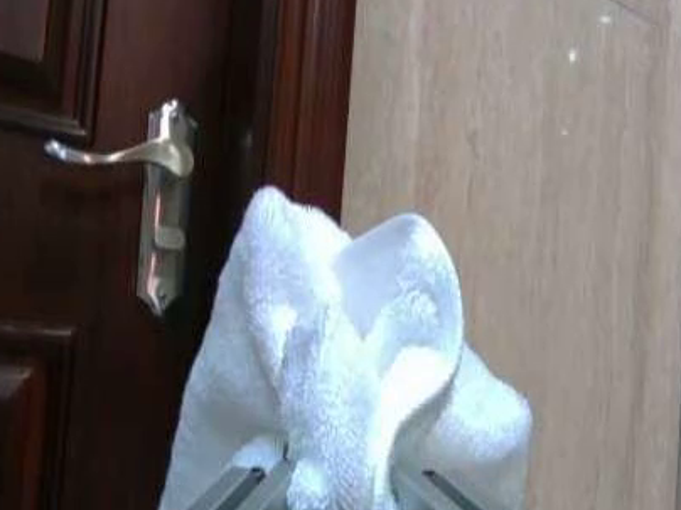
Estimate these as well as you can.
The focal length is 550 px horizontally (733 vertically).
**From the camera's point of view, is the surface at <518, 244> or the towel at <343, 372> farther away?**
the surface at <518, 244>

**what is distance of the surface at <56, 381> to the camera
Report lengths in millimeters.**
474 millimeters

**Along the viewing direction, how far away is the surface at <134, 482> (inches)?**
19.7 inches

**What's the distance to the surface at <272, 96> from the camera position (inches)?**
18.0 inches

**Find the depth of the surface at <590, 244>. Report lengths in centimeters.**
63.3 centimeters

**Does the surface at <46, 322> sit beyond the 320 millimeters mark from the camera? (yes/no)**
yes

